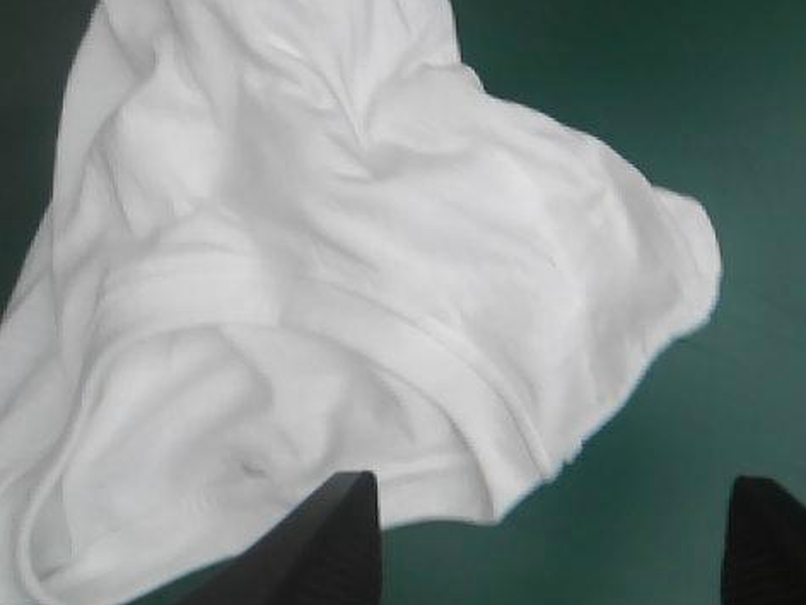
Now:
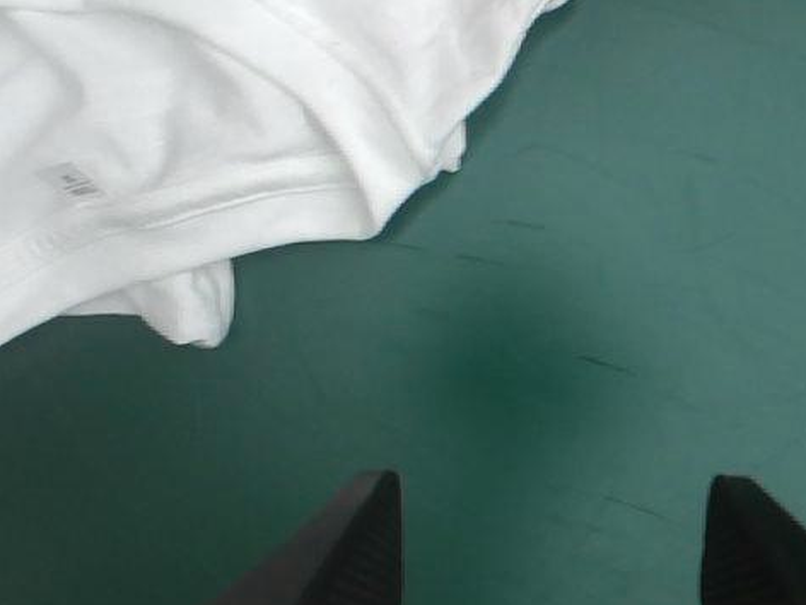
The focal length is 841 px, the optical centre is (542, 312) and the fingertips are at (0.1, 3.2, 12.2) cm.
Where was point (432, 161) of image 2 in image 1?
[551, 467]
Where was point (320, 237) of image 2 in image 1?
[444, 517]
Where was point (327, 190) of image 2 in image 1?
[456, 480]
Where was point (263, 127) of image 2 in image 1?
[414, 433]
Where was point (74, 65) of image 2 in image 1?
[266, 371]
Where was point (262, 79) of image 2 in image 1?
[417, 394]
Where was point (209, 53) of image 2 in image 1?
[377, 374]
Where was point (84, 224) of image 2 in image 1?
[250, 496]
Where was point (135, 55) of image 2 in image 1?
[316, 365]
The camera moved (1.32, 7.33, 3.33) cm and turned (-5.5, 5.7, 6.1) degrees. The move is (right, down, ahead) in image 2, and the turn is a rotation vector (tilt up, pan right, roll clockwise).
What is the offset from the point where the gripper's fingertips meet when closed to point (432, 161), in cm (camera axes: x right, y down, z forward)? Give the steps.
Match in image 1: (551, 467)
Lens distortion: small
Corrected for the turn = (551, 467) rotated by (5.5, -5.7, -6.1) degrees = (480, 388)
Shift in y = 388 − 161 = 227 px
Pixels from centre = 388 − 312 = 76 px
Depth = (focal length × move down − pixels from centre × move ahead) ÷ shift = (841 × 7.33 − 76 × 3.33) ÷ 227 = (6164.53 − 253.08) ÷ 227 = 5911.45 ÷ 227 = 26.0 cm
Right of the camera = (x − centre x) × depth ÷ focal length = (432 − 542) × 26.0 ÷ 841 = -3.4 cm
Down from the camera = (y − centre y) × depth ÷ focal length = (161 − 312) × 26.0 ÷ 841 = -4.7 cm
Offset = (right, down, depth) − fingertips = (-3.4, -4.7, 26.0) − (0.1, 3.2, 12.2) = (-3.5, -7.9, 13.8) cm
Would the fingertips close on that exact spot? no
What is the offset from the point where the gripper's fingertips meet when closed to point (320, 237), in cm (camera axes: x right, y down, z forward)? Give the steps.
Match in image 1: (444, 517)
Lens distortion: small
Corrected for the turn = (444, 517) rotated by (5.5, -5.7, -6.1) degrees = (379, 449)
Shift in y = 449 − 237 = 212 px
Pixels from centre = 449 − 312 = 137 px
Depth = (focal length × move down − pixels from centre × move ahead) ÷ shift = (841 × 7.33 − 137 × 3.33) ÷ 212 = (6164.53 − 456.21) ÷ 212 = 5708.32 ÷ 212 = 26.9 cm
Right of the camera = (x − centre x) × depth ÷ focal length = (320 − 542) × 26.9 ÷ 841 = -7.1 cm
Down from the camera = (y − centre y) × depth ÷ focal length = (237 − 312) × 26.9 ÷ 841 = -2.4 cm
Offset = (right, down, depth) − fingertips = (-7.1, -2.4, 26.9) − (0.1, 3.2, 12.2) = (-7.2, -5.6, 14.7) cm
Would the fingertips close on that exact spot? no
